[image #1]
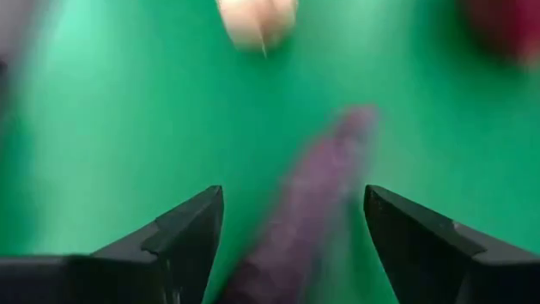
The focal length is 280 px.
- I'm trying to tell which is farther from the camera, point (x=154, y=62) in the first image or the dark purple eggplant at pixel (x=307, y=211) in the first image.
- Point (x=154, y=62) in the first image.
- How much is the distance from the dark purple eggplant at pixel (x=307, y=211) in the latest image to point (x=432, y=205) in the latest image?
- 5.3 cm.
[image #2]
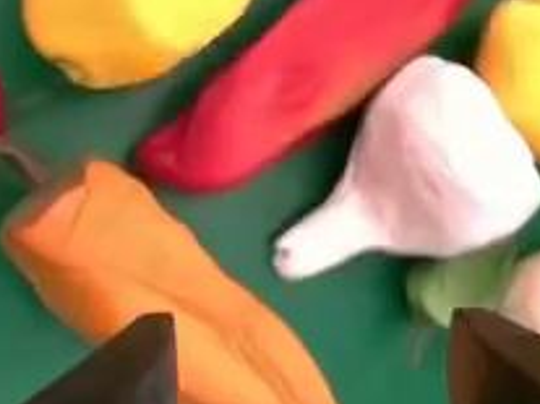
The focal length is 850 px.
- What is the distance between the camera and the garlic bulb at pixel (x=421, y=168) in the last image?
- 23.2 cm.
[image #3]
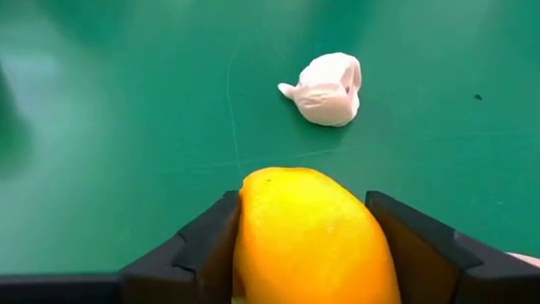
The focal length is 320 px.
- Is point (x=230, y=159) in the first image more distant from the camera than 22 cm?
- No.
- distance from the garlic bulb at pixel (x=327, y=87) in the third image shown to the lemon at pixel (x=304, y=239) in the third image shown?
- 8.4 cm.
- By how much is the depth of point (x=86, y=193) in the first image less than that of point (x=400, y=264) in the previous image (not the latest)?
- 14.1 cm.
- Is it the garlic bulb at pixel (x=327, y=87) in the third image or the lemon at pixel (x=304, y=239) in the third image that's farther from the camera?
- The garlic bulb.
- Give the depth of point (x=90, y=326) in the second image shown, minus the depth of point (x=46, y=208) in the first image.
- 7.8 cm.
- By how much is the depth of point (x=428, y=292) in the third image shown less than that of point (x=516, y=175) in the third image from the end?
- 5.4 cm.
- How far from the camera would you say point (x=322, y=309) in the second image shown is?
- 25.9 cm.
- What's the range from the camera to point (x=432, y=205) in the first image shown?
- 11.8 cm.
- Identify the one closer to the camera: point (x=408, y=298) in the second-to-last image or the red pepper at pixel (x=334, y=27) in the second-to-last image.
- The red pepper at pixel (x=334, y=27) in the second-to-last image.
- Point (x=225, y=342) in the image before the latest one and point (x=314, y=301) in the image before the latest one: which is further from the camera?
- Point (x=314, y=301) in the image before the latest one.
